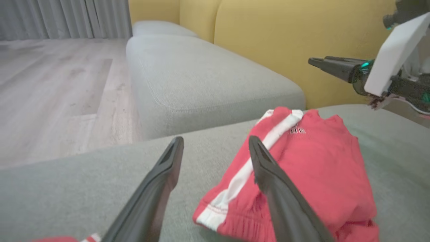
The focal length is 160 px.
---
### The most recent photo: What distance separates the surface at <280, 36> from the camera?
734 millimeters

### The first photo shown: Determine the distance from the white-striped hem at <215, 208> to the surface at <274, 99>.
463 millimeters

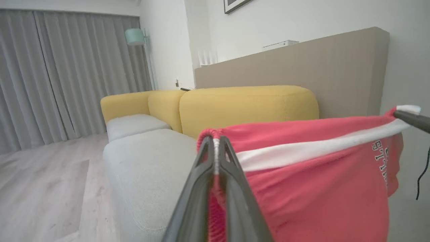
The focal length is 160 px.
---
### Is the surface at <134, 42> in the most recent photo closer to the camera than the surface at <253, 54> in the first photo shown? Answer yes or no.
no

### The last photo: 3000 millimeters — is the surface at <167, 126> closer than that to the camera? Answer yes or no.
yes

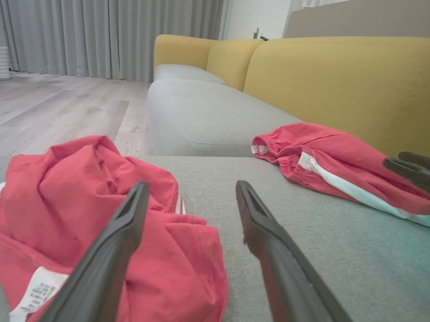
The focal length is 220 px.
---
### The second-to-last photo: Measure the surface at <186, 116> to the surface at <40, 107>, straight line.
2705 millimeters

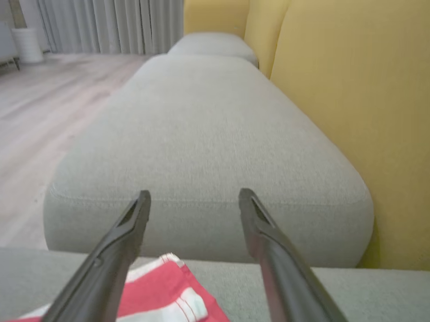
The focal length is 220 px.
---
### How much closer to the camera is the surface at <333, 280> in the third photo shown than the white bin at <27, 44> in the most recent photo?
2062 millimeters

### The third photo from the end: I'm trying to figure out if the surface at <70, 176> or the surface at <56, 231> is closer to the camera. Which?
the surface at <56, 231>

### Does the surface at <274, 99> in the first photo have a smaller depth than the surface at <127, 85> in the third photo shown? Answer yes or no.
yes

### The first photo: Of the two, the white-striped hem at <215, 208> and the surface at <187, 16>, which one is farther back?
the surface at <187, 16>

